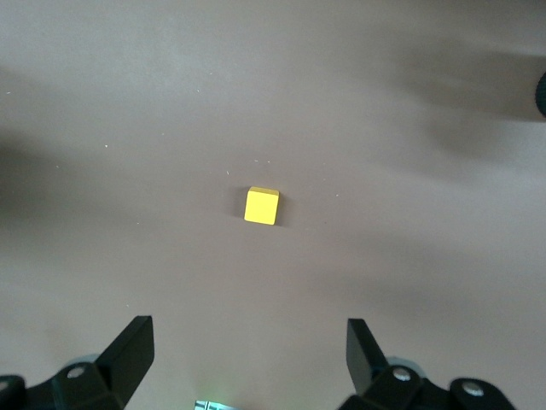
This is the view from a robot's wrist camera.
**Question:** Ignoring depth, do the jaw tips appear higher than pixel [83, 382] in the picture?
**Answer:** yes

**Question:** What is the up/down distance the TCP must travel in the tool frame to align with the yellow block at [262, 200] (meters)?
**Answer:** up by 0.025 meters

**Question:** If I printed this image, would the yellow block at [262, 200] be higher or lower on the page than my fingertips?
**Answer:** higher

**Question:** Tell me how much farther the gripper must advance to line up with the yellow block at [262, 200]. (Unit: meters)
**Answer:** 0.384 meters

